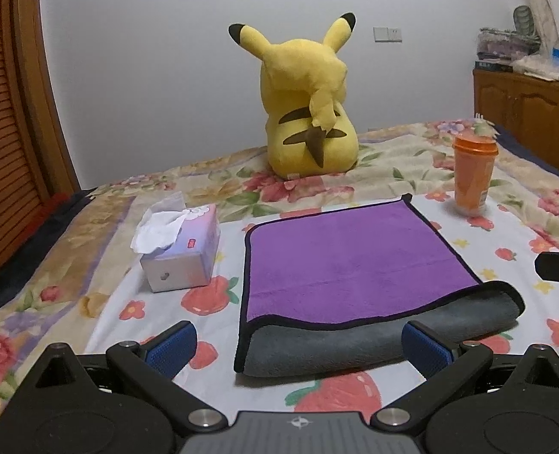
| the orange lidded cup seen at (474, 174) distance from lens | 18 in |
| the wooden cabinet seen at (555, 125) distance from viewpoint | 41 in |
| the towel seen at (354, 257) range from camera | 17 in |
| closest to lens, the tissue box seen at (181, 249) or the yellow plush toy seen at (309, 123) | the tissue box |
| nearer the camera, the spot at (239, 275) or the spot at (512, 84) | the spot at (239, 275) |
